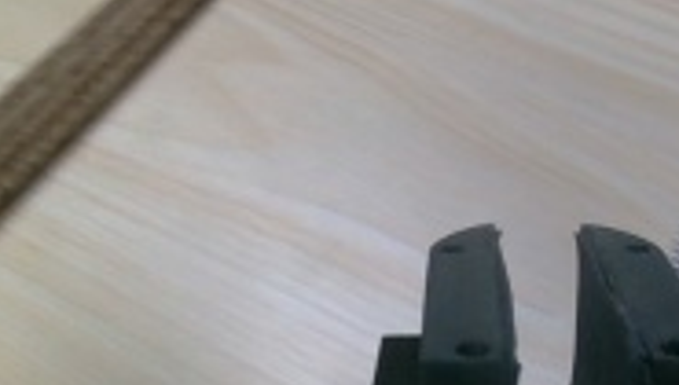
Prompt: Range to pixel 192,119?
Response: 18.3 centimeters, roughly.

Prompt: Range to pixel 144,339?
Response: 15.5 centimeters, roughly.

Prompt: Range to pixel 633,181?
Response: 15.5 centimeters, roughly.

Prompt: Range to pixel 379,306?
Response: 15.0 centimeters, roughly.

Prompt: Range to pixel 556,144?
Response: 16.3 centimeters, roughly.

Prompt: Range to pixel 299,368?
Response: 14.6 centimeters, roughly.

